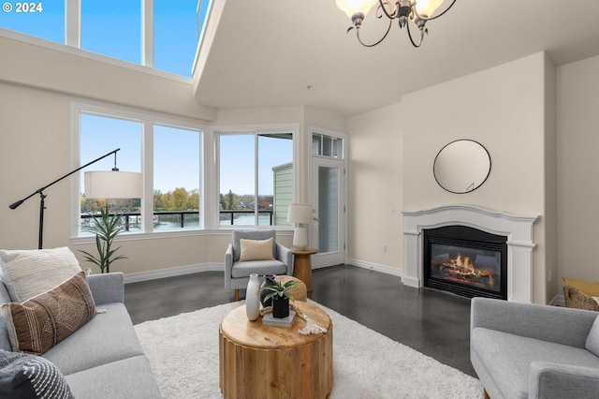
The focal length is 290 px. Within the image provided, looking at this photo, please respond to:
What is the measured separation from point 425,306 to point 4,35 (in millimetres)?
5843

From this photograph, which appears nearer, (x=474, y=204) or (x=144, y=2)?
(x=474, y=204)

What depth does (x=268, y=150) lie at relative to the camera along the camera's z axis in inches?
205

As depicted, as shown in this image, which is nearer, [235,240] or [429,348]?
[429,348]

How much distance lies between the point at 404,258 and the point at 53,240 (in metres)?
4.80

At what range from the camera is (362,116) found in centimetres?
537

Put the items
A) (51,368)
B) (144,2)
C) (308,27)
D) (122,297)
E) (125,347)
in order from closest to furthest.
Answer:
(51,368) → (125,347) → (122,297) → (308,27) → (144,2)

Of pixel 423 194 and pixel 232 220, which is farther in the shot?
pixel 232 220

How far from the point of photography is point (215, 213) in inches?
202

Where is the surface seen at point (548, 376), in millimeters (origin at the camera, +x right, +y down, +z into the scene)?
(969, 685, 1132)

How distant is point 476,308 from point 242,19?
9.92ft

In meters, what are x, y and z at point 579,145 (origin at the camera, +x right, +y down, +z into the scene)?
(3.21, -0.62, 3.34)

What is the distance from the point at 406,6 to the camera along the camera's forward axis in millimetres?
1657

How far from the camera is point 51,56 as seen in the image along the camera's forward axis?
12.1 feet

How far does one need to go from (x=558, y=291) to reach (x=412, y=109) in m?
2.92

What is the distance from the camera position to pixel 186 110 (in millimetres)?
4773

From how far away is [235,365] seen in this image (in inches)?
65.0

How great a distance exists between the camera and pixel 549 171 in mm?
3262

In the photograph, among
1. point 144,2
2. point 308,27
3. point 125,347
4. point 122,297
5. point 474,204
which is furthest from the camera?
point 144,2

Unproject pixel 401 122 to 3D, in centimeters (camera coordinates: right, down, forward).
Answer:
(165, -125, 470)

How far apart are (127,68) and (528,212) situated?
5.51m

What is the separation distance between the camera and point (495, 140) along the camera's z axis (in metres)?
3.49

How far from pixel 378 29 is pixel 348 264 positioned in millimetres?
3982
